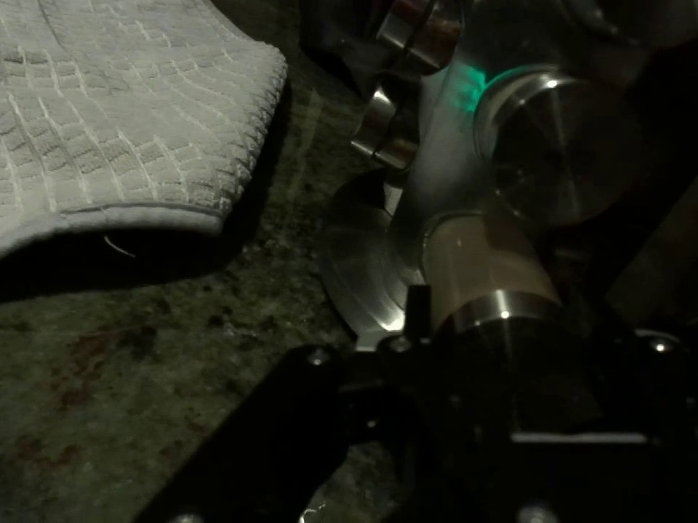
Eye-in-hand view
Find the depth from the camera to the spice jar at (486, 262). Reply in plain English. The distance from the camera to the spice jar at (486, 262) is 159 mm.
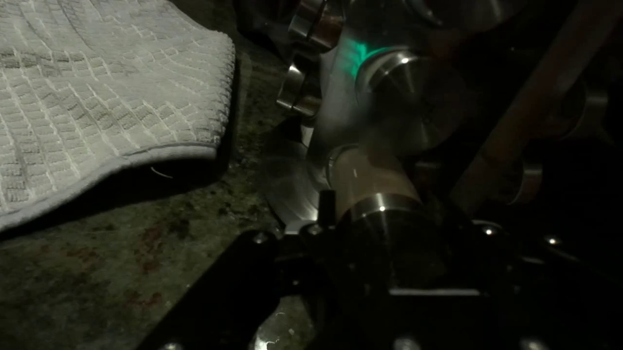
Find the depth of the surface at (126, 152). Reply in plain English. The distance from the camera to the surface at (126, 152) is 232 mm.
